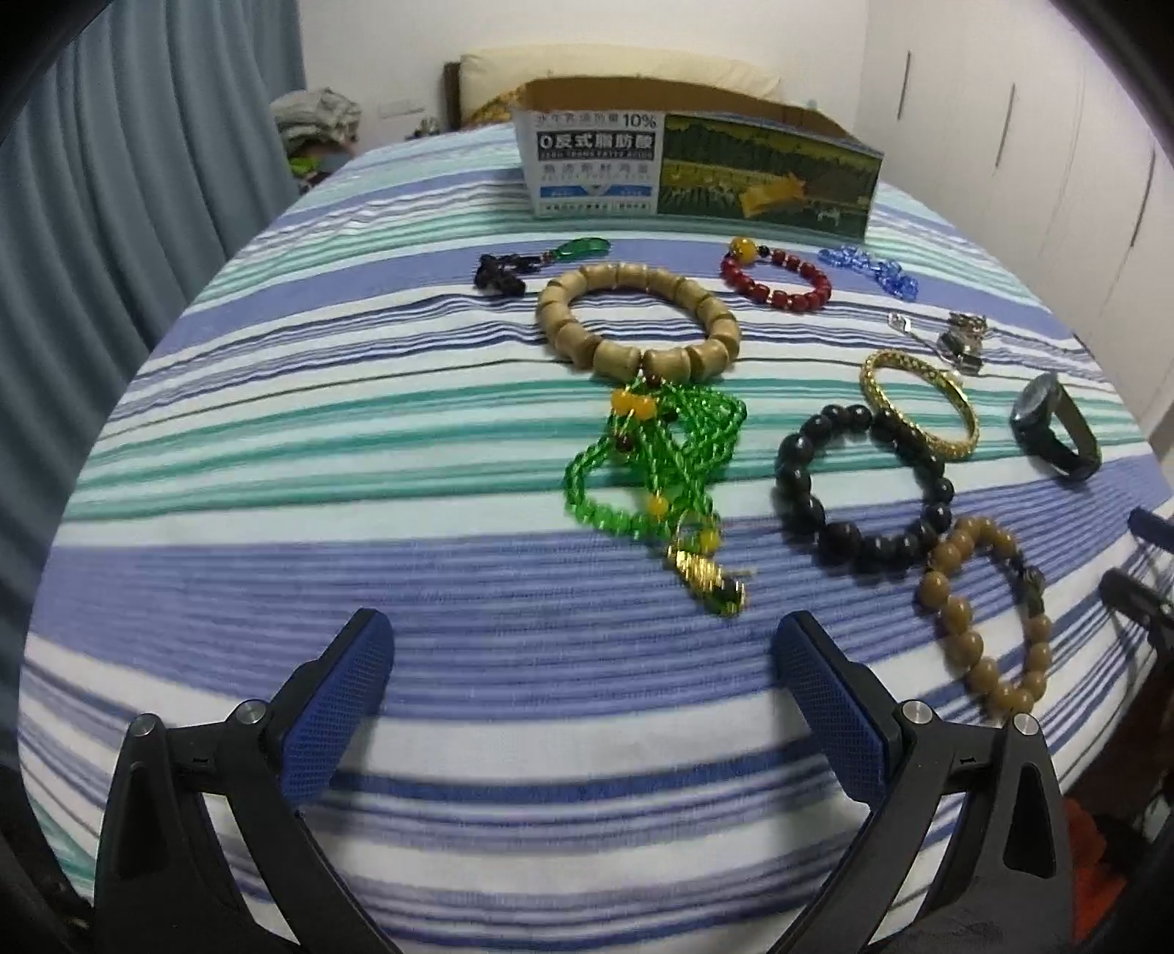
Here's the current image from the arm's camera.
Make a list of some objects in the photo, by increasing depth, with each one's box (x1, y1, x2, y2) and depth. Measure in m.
- black bead bracelet: [776, 404, 955, 570]; 0.116 m
- gold bangle: [860, 350, 980, 461]; 0.143 m
- green bead necklace: [564, 371, 746, 615]; 0.148 m
- gold bangle: [536, 263, 741, 385]; 0.159 m
- red bead bracelet: [720, 236, 832, 312]; 0.227 m
- cardboard box: [513, 77, 883, 241]; 0.231 m
- blue bead bracelet: [818, 245, 919, 302]; 0.237 m

